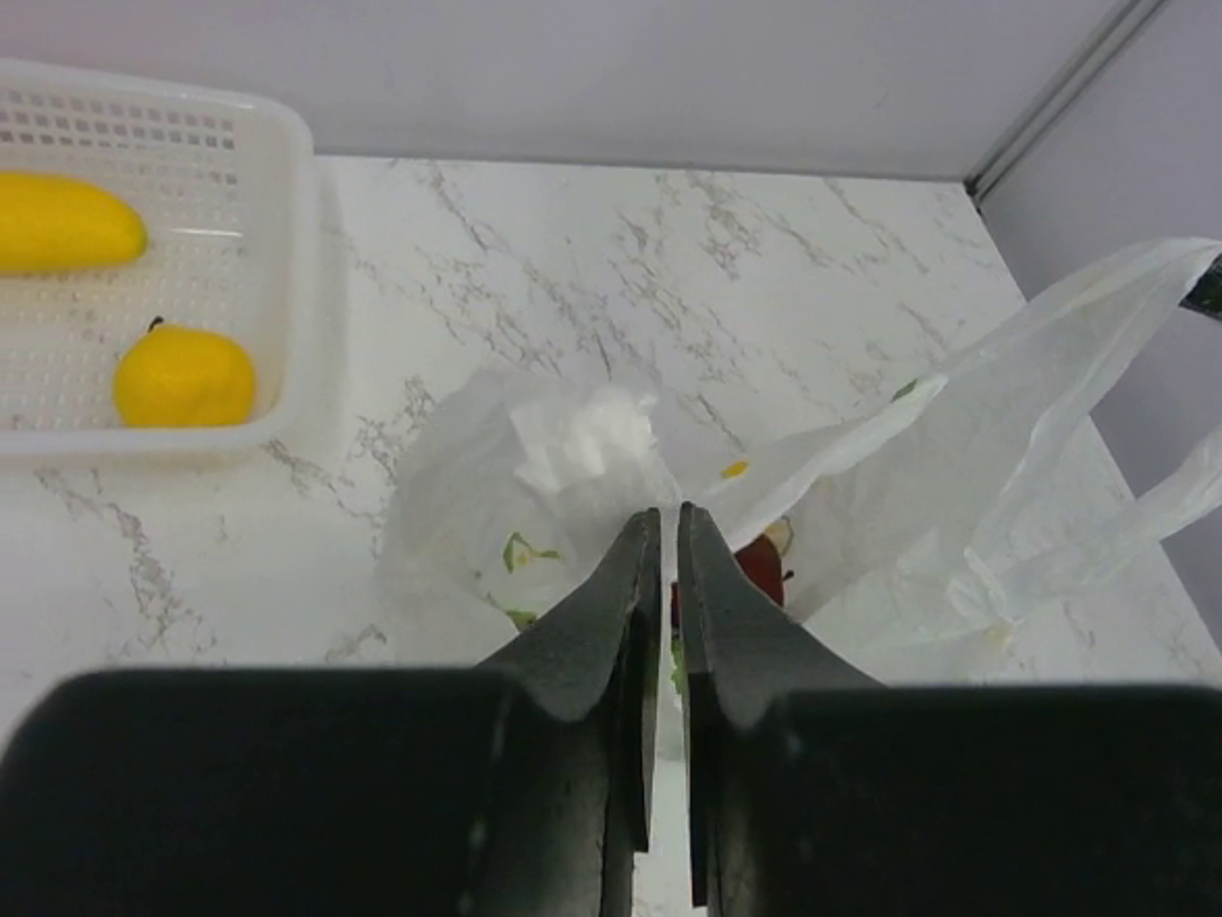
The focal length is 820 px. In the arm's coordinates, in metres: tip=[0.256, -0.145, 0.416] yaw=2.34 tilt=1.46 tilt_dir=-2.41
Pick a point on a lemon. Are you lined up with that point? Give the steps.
Lemon: at (183, 375)
Where the gripper would land if it went straight down: (436, 820)
Error right in the picture ≈ -0.185 m
Error up in the picture ≈ 0.216 m
Picture right, in the arm's axes = (cos(yaw), sin(yaw)) = (cos(2.34), sin(2.34)) = (-0.696, 0.718)
Picture up, in the arm's axes = (-sin(yaw), cos(yaw)) = (-0.718, -0.696)
Move = error right * picture right + error up * picture up = -0.185 * (-0.696, 0.718) + 0.216 * (-0.718, -0.696) = (-0.026, -0.283) m
Goal = tip + move = (0.256, -0.145) + (-0.026, -0.283) = (0.230, -0.428) m
Length of the move = sqrt((-0.026)^2 + (-0.283)^2) = 0.284 m
Lined up (within 0.02 m)? 0.284 >= 0.02, so no
